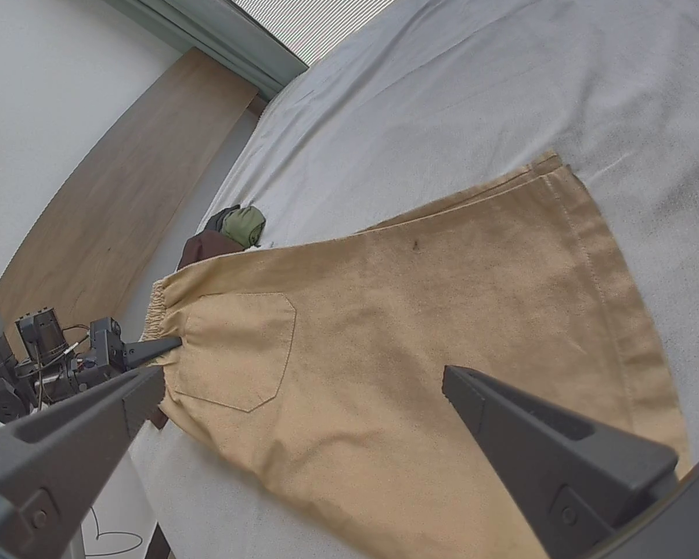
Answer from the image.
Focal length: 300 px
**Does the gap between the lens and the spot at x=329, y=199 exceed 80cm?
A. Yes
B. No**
B. No

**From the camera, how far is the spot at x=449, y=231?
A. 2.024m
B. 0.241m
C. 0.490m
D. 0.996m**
B. 0.241m

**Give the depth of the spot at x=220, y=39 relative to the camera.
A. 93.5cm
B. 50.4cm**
A. 93.5cm

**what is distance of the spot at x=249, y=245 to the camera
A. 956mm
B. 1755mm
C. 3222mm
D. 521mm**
D. 521mm

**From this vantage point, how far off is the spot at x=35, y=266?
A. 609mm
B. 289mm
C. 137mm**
A. 609mm

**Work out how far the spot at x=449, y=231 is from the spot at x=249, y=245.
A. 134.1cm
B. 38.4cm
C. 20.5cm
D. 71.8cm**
B. 38.4cm

